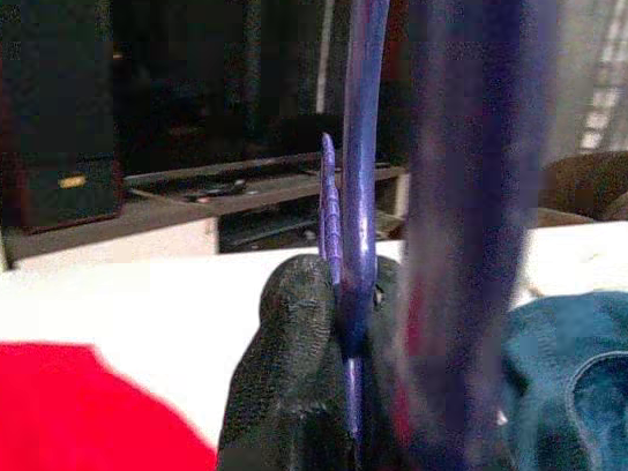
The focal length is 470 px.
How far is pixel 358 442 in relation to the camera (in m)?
0.07

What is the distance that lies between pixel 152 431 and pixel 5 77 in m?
0.97

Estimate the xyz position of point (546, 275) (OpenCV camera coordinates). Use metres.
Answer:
(0.331, 0.057, 0.677)

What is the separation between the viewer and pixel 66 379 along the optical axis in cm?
35.5

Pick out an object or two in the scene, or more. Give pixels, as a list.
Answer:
- purple hanger (361, 199)

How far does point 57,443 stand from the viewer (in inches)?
11.52

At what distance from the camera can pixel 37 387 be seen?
342 millimetres

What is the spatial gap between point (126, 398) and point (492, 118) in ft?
1.18

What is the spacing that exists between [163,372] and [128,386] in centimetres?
7.2

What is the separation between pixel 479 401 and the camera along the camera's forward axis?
0.199 ft

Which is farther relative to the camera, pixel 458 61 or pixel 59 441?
pixel 59 441

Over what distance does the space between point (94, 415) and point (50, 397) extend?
0.04 metres

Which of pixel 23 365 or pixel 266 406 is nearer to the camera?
pixel 266 406

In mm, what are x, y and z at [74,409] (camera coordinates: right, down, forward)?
(-169, 123, 325)

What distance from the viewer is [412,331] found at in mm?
61

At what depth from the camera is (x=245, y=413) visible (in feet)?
0.20

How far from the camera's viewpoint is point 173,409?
0.35m

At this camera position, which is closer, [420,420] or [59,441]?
[420,420]
